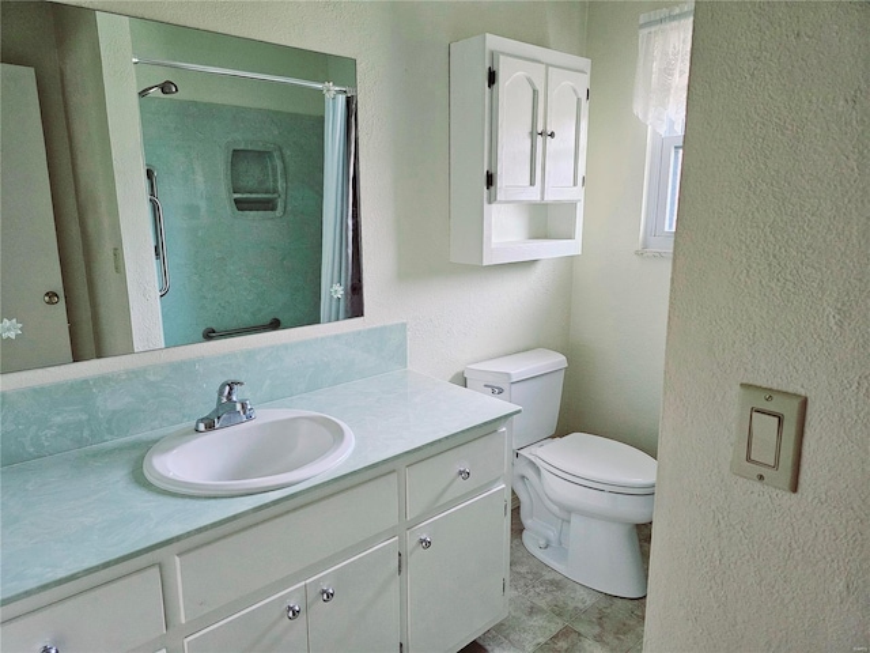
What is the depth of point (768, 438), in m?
0.608
